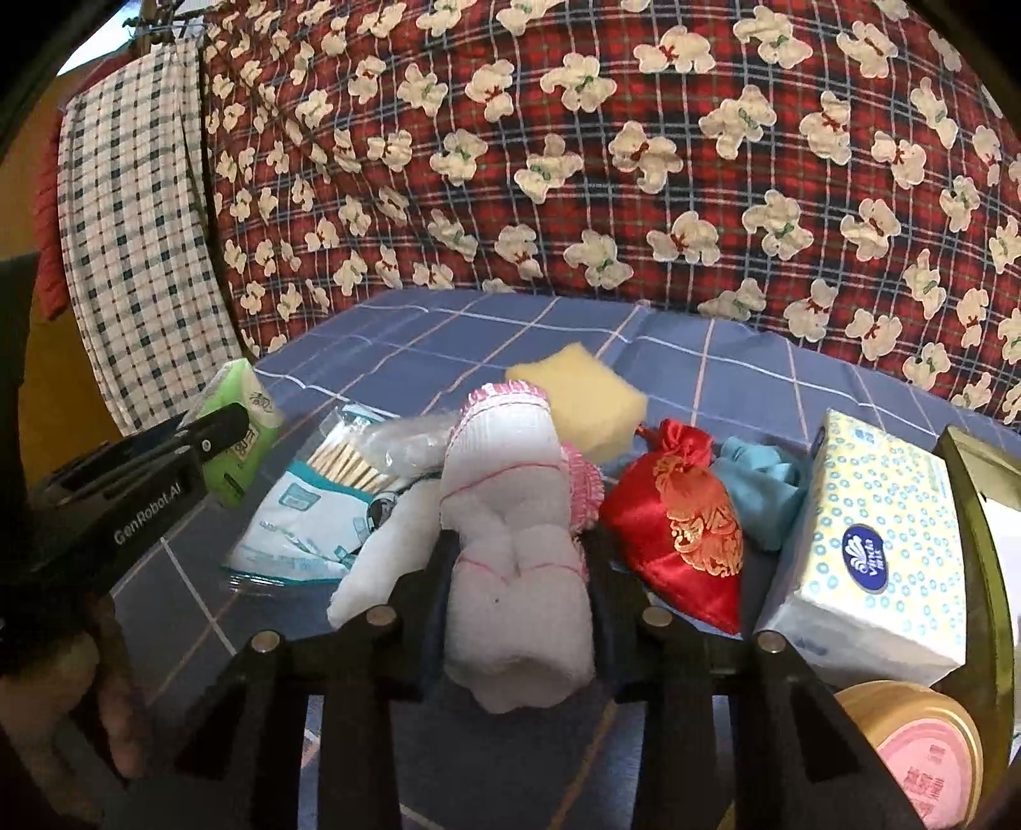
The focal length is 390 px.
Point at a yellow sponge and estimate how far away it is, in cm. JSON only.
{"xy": [597, 410], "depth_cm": 19.3}
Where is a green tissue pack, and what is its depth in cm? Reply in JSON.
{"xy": [228, 474], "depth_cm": 15.4}
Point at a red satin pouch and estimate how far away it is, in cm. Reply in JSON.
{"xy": [668, 511], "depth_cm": 13.9}
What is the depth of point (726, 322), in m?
0.364
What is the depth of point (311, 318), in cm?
66.9
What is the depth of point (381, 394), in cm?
29.8
